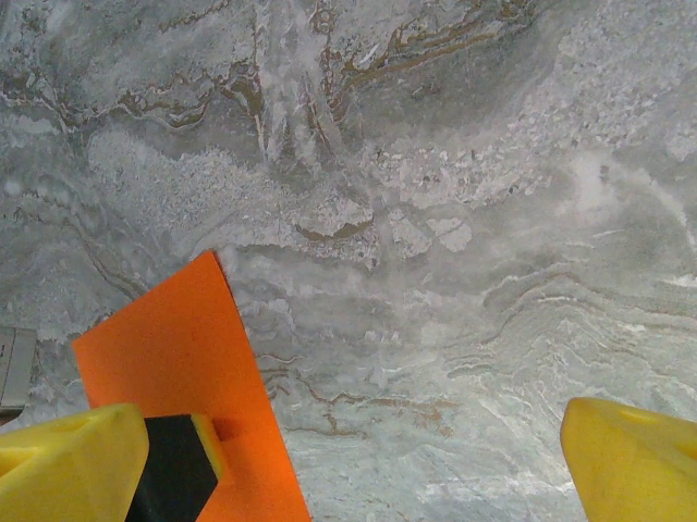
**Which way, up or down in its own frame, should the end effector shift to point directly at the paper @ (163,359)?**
down

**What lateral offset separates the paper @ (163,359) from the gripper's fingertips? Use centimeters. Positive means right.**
-11.6

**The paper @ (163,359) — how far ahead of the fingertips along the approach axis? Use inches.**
5.6

